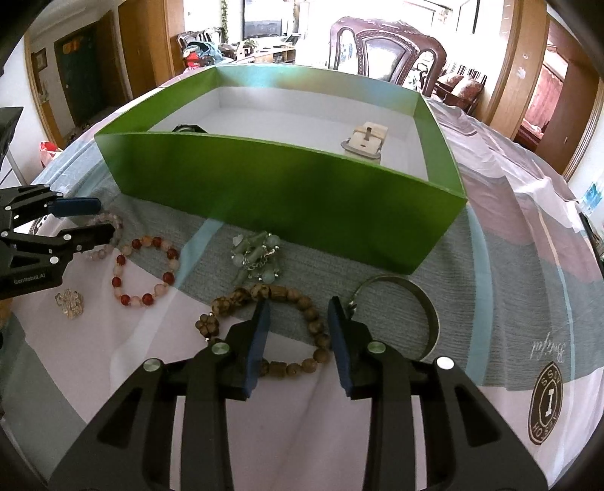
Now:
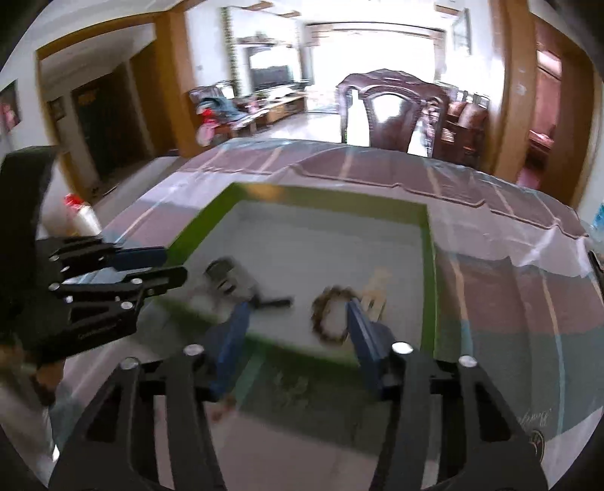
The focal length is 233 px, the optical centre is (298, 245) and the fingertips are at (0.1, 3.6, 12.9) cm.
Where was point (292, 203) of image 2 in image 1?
[275, 86]
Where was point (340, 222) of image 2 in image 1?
[327, 107]
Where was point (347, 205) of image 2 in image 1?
[335, 88]
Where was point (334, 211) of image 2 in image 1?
[321, 94]
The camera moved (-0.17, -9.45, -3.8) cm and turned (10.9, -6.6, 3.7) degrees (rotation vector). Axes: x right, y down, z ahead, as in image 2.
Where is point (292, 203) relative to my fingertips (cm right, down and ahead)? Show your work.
Same point in image 1: (275, 86)
Lens distortion: too large to triangulate
Estimated depth ≈ 32.1 cm
Right of the camera = (x − centre x) × depth / focal length = (292 − 298) × 32.1 / 233 = -0.8 cm
Down from the camera = (y − centre y) × depth / focal length = (203 − 245) × 32.1 / 233 = -5.8 cm
Offset = (right, down, depth) − fingertips = (-0.8, -5.8, 32.1) − (0.1, 3.6, 12.9) = (-0.9, -9.4, 19.2) cm
Would the fingertips close on that exact spot? no
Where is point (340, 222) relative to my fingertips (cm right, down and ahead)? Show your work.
Same point in image 1: (327, 107)
Lens distortion: too large to triangulate
Estimated depth ≈ 31.2 cm
Right of the camera = (x − centre x) × depth / focal length = (340 − 298) × 31.2 / 233 = 5.6 cm
Down from the camera = (y − centre y) × depth / focal length = (222 − 245) × 31.2 / 233 = -3.1 cm
Offset = (right, down, depth) − fingertips = (5.6, -3.1, 31.2) − (0.1, 3.6, 12.9) = (5.5, -6.7, 18.3) cm
Would the fingertips close on that exact spot? no
